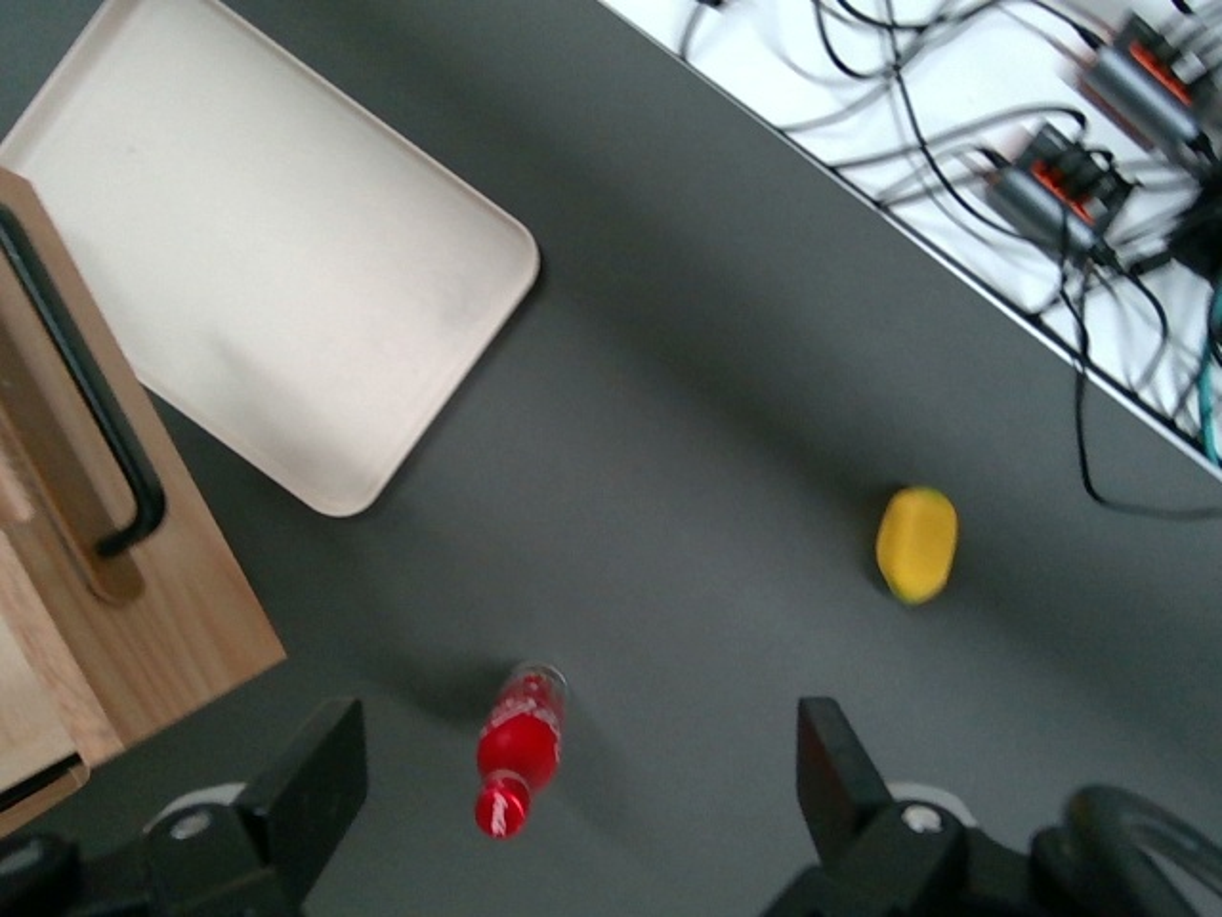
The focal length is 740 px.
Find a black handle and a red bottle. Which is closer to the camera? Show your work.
Black handle: at (27, 266), depth ~ 29.5 cm
Red bottle: at (520, 740), depth ~ 44.5 cm
Depths: 29.5 < 44.5
Closer: black handle
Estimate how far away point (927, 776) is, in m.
0.587
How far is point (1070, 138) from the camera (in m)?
0.576
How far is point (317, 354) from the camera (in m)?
0.571
